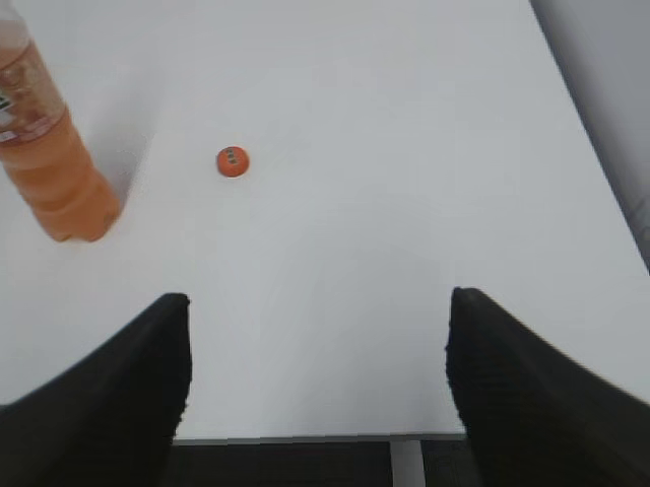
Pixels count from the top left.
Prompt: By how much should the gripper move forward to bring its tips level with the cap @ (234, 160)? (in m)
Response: 0.349 metres in the pointing direction.

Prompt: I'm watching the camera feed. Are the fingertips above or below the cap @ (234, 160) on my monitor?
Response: The fingertips appear below the cap @ (234, 160) in the picture.

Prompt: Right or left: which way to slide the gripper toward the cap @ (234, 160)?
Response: From what I can see, left.

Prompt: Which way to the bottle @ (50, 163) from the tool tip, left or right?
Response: I'd say left.

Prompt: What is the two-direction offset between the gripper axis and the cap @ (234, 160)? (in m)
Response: Aligning the claw with the cap @ (234, 160) in the gripper's frame takes 0.076 metres left and 0.064 metres down.

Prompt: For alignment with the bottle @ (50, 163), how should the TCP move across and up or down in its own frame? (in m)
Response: It's 0.192 metres left and 0.037 metres down in the gripper's frame.

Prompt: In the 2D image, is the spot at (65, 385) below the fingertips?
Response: Yes.

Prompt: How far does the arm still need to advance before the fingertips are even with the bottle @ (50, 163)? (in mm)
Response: The bottle @ (50, 163): 254 millimetres.

